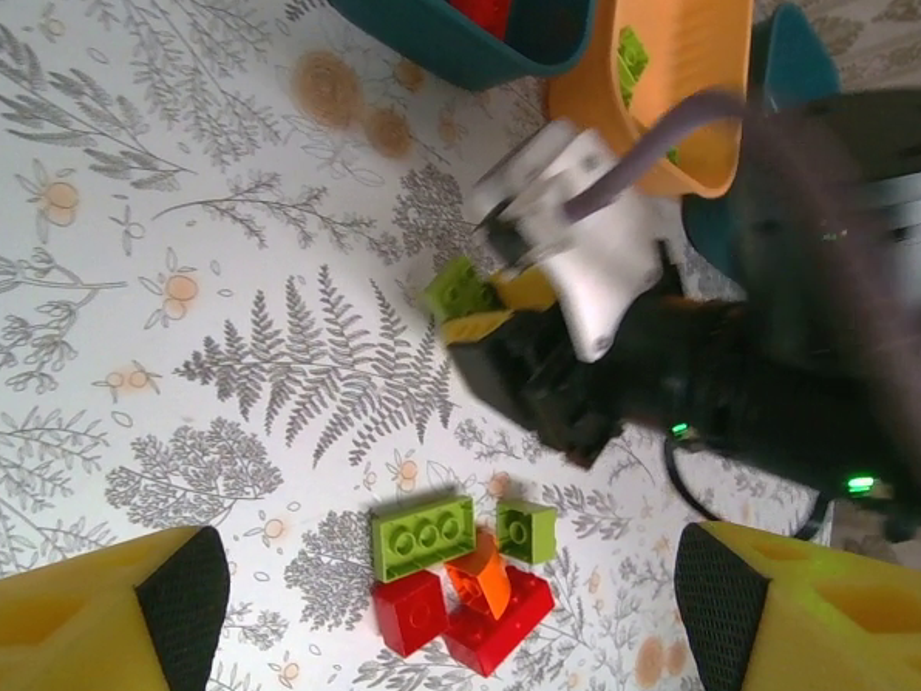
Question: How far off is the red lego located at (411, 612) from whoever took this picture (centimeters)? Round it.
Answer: ~31 cm

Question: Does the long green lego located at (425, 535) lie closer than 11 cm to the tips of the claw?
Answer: nope

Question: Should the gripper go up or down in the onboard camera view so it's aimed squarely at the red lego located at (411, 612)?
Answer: down

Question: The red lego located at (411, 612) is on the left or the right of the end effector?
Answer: left

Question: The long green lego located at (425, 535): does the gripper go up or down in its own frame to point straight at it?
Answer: down

